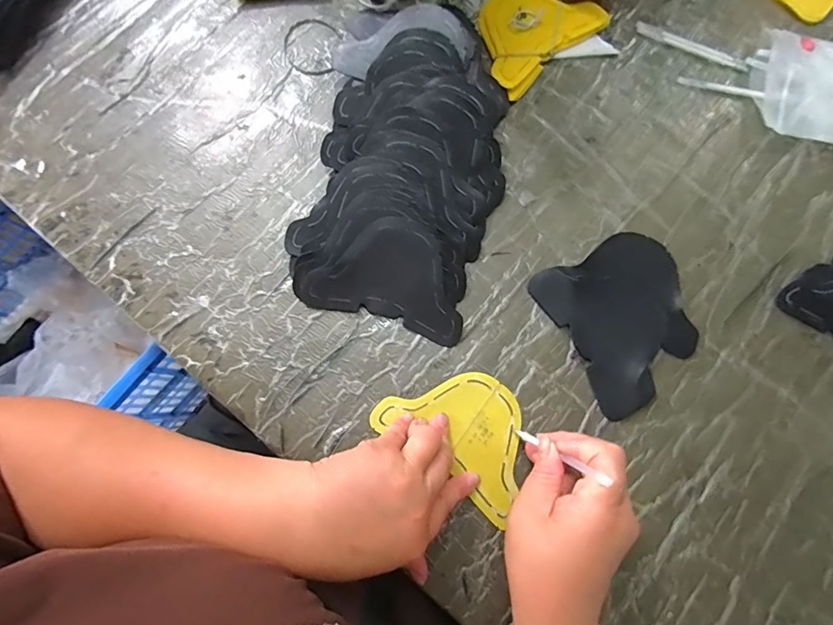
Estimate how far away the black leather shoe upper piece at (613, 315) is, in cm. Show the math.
Endpoints: (547, 268), (636, 412)
Physical size: about 14.5 cm
Size in pixels = sqrt((636 - 547)^2 + (412 - 268)^2) = 169 px
Focal length: about 440 px
Depth = focal length * physical size / size in pixels = 440 * 14.5 / 169 = 37.8 cm
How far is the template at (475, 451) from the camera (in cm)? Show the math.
Endpoints: (375, 405), (509, 511)
Physical size: about 13.7 cm
Size in pixels = sqrt((509 - 375)^2 + (511 - 405)^2) = 171 px
Depth = focal length * physical size / size in pixels = 440 * 13.7 / 171 = 35.3 cm
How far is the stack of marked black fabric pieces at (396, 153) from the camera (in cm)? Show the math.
Endpoints: (448, 4), (354, 312)
Physical size: about 27.9 cm
Size in pixels = sqrt((448 - 354)^2 + (312 - 4)^2) = 322 px
Depth = focal length * physical size / size in pixels = 440 * 27.9 / 322 = 38.1 cm
